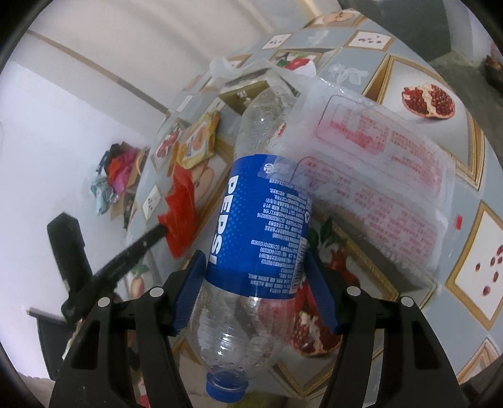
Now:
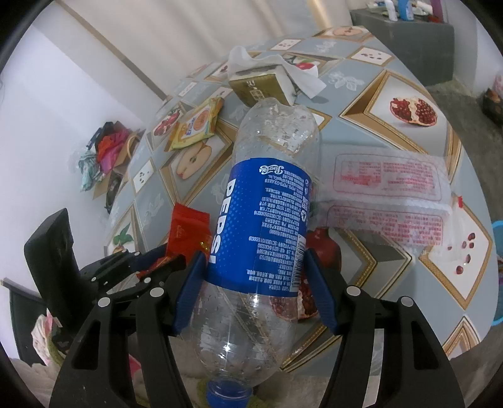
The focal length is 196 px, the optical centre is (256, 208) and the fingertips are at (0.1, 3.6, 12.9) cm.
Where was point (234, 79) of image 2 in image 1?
[224, 92]
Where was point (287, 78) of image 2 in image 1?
[281, 82]
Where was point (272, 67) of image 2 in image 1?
[262, 71]
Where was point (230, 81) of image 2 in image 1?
[221, 95]
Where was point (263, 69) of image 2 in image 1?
[253, 76]
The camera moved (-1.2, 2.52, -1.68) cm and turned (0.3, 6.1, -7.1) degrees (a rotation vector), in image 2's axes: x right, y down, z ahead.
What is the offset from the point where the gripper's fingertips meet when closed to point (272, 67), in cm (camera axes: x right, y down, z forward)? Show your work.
Match in image 1: (262, 71)
Lens distortion: significant, but it mostly cancels in the depth
Corrected for the turn = (262, 71) rotated by (-0.3, -6.1, 7.1) degrees = (258, 73)
Parallax in x = 258 − 272 = -14 px
Pixels from centre = 258 − 256 = 2 px
Depth = (focal length × move right − pixels from centre × move ahead) ÷ parallax = (196 × (-1.2) − 2 × (-1.68)) ÷ (-14) = (-235.2 − (-3.36)) ÷ (-14) = -231.84 ÷ (-14) = 16.6 cm
Right of the camera ≈ 1.7 cm
Down from the camera ≈ -15.0 cm
Offset = (right, down, depth) − fingertips = (1.7, -15.0, 16.6) − (0.1, 3.6, 12.9) = (1.6, -18.6, 3.7) cm
Would the fingertips close on that exact spot? no
